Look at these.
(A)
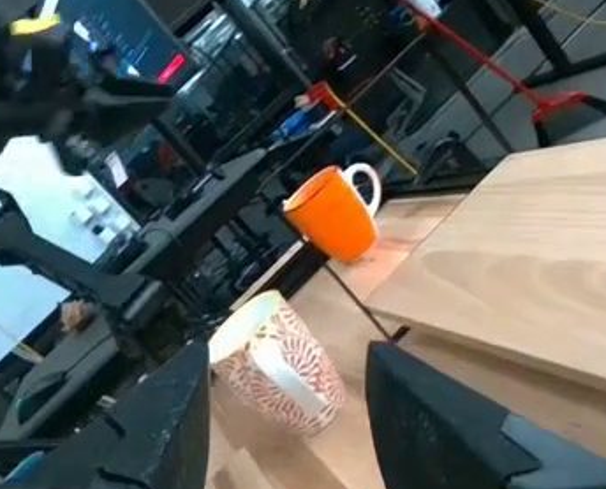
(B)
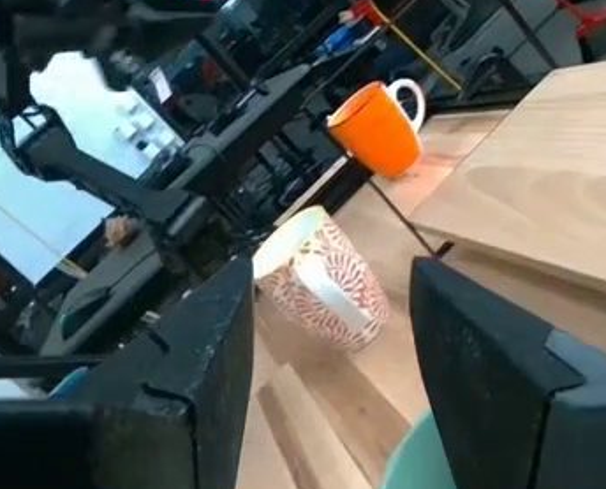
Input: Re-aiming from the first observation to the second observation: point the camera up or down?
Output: down
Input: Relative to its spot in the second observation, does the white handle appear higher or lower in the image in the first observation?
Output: lower
